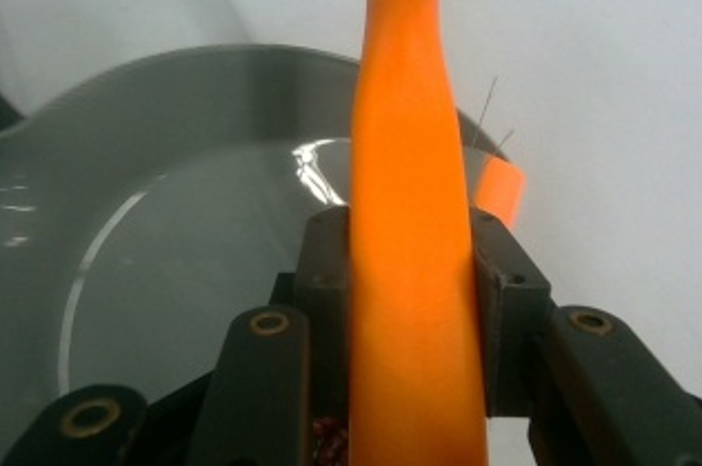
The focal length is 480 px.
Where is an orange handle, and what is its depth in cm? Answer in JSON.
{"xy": [418, 402], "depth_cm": 7.6}
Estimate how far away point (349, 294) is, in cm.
8.6
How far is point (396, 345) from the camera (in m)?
0.080
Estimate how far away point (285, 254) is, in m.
0.168
